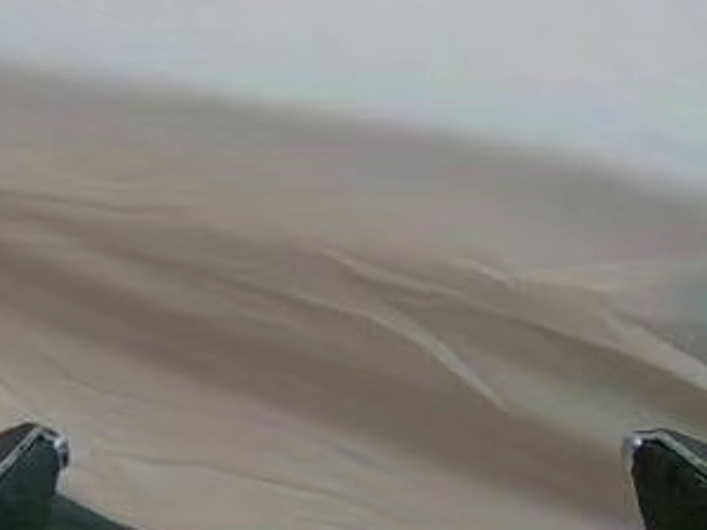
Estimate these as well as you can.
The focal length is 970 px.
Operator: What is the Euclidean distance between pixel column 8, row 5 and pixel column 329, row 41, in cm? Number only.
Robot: 9.1
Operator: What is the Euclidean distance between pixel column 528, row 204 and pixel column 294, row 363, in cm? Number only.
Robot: 9.5
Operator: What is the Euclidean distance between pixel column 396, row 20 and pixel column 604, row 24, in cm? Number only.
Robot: 5.2
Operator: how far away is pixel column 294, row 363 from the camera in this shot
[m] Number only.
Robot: 0.296
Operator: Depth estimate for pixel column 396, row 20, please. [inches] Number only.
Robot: 10.0
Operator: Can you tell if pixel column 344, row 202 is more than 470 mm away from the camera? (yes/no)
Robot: No
